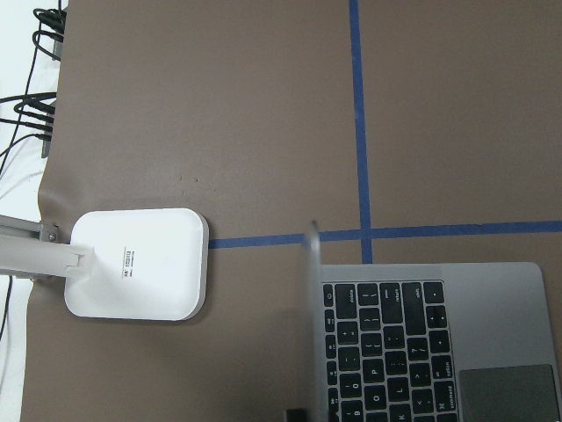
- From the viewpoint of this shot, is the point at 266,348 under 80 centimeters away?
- yep
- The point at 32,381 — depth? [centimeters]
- approximately 46.7 centimeters
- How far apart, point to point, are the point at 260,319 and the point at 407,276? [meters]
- approximately 0.150 meters
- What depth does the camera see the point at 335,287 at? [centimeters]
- approximately 39.2 centimeters
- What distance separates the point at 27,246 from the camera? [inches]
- approximately 14.9 inches
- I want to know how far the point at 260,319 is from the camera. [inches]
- approximately 16.2 inches
